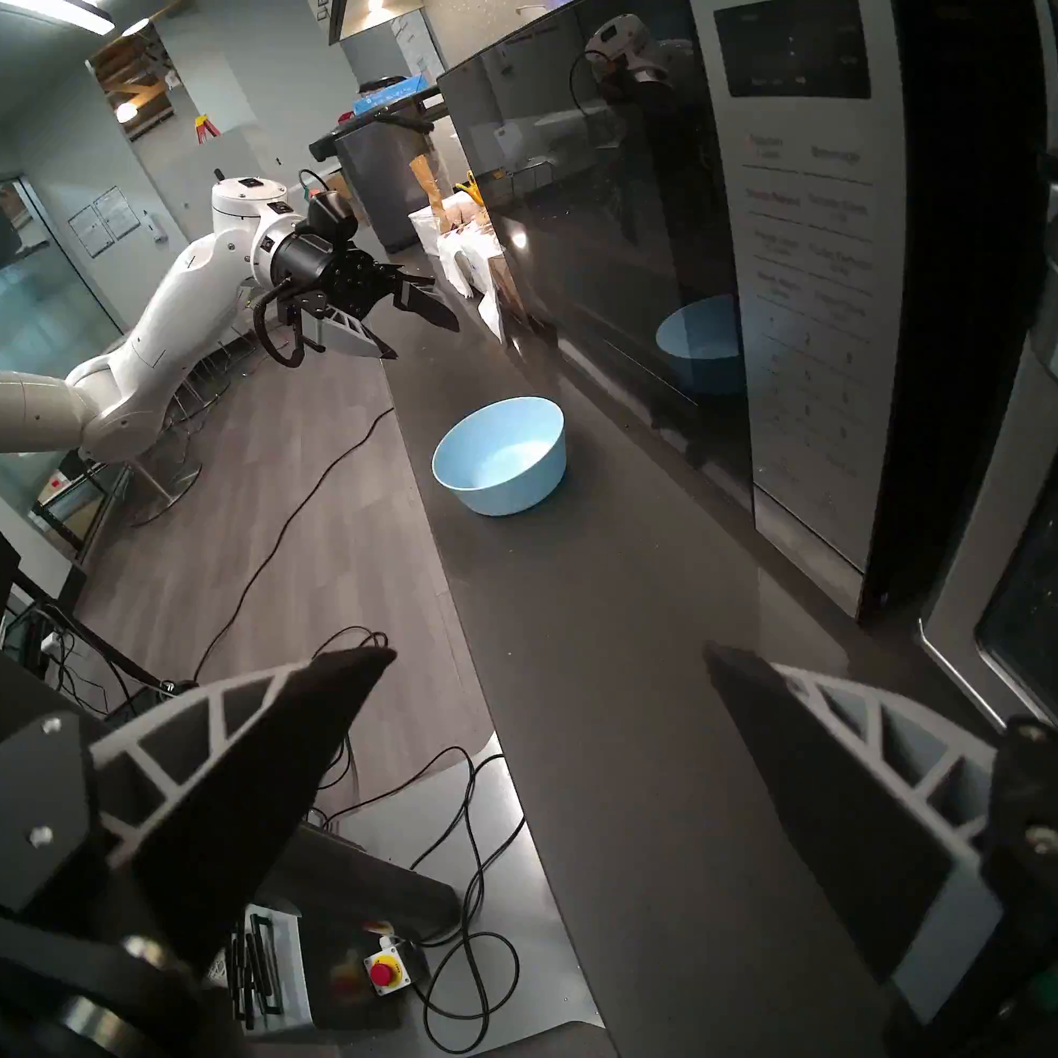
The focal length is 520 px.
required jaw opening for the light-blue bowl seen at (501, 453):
12 cm.
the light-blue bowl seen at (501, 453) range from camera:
49 cm.
